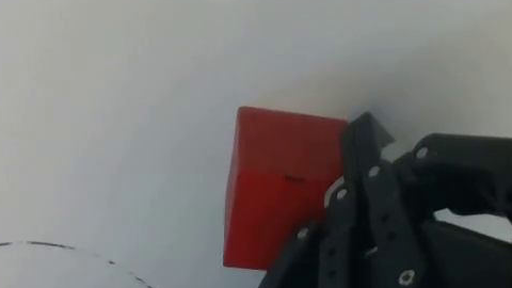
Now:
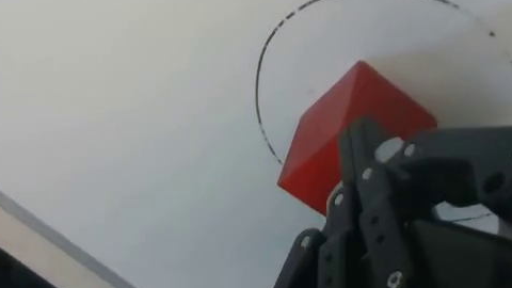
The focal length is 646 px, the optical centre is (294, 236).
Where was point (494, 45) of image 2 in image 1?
[117, 269]
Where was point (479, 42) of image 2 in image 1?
[104, 269]
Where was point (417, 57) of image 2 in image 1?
[61, 287]
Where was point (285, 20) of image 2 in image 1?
out of view
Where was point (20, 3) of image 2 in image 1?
out of view
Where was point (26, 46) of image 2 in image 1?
out of view
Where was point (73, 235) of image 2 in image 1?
out of view
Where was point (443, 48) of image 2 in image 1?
[78, 278]
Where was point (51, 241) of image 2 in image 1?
out of view
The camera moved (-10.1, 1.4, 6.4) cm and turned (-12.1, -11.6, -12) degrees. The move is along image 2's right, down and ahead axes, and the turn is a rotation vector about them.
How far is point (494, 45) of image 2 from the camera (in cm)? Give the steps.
Match in image 1: (117, 269)
Lens distortion: small
With the camera's turn undone = (117, 269) rotated by (12.1, 11.6, 12) degrees = (261, 110)
Shift in x = 261 - 494 = -233 px
Pixels from centre = 261 - 294 = -33 px
Depth = (focal length * move right - pixels from centre * move ahead) / shift = (646 * (-10.1) - (-33) * 6.4) / (-233) = (-6524.6 - (-211.2)) / (-233) = -6313.4 / (-233) = 27.1 cm
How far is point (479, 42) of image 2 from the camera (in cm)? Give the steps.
Match in image 1: (104, 269)
Lens distortion: small
With the camera's turn undone = (104, 269) rotated by (12.1, 11.6, 12) degrees = (249, 107)
Shift in x = 249 - 479 = -230 px
Pixels from centre = 249 - 294 = -45 px
Depth = (focal length * move right - pixels from centre * move ahead) / shift = (646 * (-10.1) - (-45) * 6.4) / (-230) = (-6524.6 - (-288)) / (-230) = -6236.6 / (-230) = 27.1 cm
